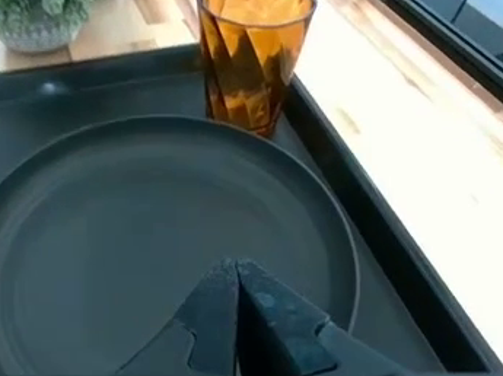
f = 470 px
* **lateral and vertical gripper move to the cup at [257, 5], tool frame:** right: 4.3 centimeters; up: 6.8 centimeters
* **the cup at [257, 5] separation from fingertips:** 34.1 centimeters
